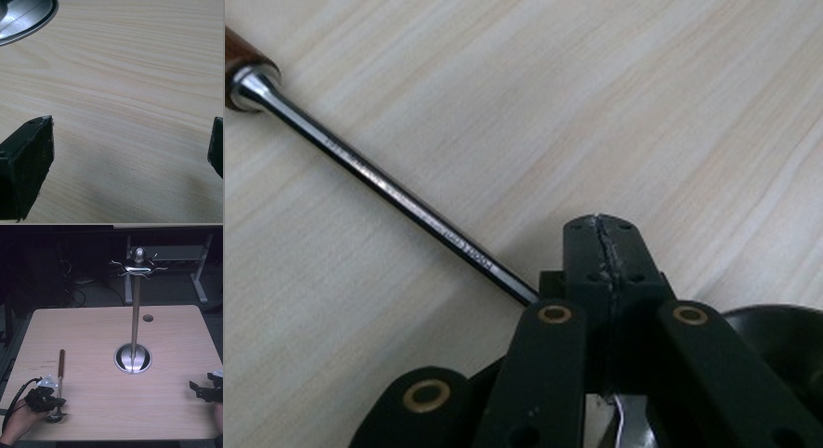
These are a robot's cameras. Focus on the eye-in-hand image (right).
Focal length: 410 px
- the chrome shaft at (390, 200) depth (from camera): 11.9 cm
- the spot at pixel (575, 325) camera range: 6.8 cm
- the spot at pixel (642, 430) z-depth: 9.2 cm
